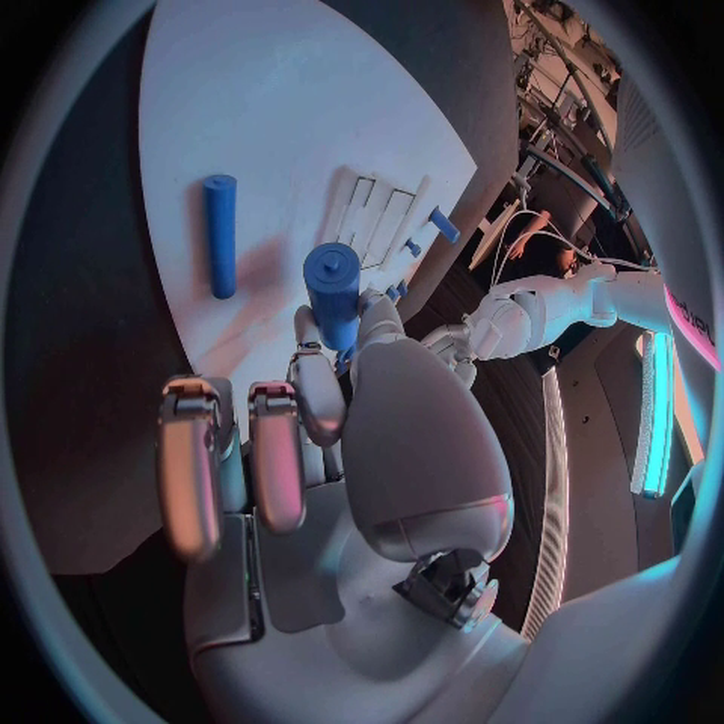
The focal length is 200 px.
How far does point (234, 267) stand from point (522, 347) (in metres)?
0.394

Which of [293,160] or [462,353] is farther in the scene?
[462,353]

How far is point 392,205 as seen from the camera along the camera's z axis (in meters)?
0.142

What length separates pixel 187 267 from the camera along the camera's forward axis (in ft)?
0.251

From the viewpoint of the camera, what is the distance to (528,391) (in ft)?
6.346

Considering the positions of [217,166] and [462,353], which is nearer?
[217,166]

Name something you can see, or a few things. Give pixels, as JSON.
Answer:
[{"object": "blue cylinder", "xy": [334, 291]}]

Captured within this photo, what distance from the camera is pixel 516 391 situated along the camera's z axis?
5.647ft

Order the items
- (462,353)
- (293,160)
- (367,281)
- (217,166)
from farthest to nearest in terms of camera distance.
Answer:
(462,353) > (367,281) > (293,160) > (217,166)

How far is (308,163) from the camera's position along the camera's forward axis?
0.290 feet

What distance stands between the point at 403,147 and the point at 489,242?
1.717 metres

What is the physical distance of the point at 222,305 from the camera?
0.360ft

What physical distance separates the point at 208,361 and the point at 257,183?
107mm

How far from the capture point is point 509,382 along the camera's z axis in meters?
1.689

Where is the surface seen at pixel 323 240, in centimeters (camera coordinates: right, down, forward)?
(-2.5, -7.3, 14.0)

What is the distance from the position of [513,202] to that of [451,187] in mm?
1515

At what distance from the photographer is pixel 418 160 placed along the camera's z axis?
0.470 ft

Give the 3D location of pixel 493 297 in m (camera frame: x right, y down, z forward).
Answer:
(0.251, -0.093, 0.313)
